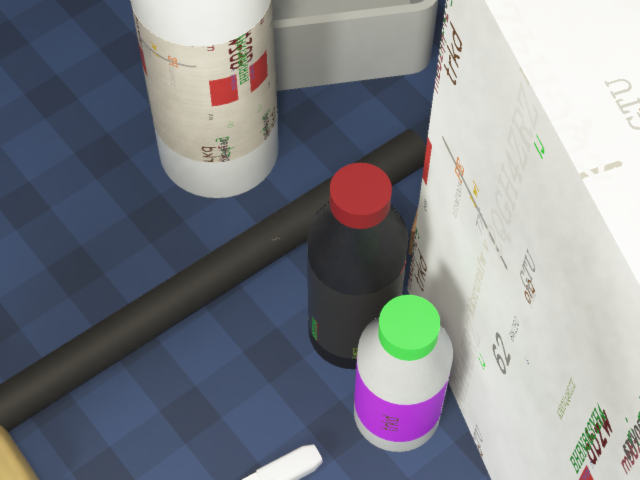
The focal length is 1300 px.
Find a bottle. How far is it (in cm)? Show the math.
Pixel: (402, 375)
Edges: (356, 369), (448, 377)
Size in pixels = sqrt((448 - 356)^2 + (377 - 369)^2) = 92 px
Real size ≈ 4.8 cm
Distance = focal length * real size / size in pixels = 1300 * 4.8 / 92 = 67.8 cm
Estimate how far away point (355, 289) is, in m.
0.67
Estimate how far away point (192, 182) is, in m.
0.80
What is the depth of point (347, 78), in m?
0.85
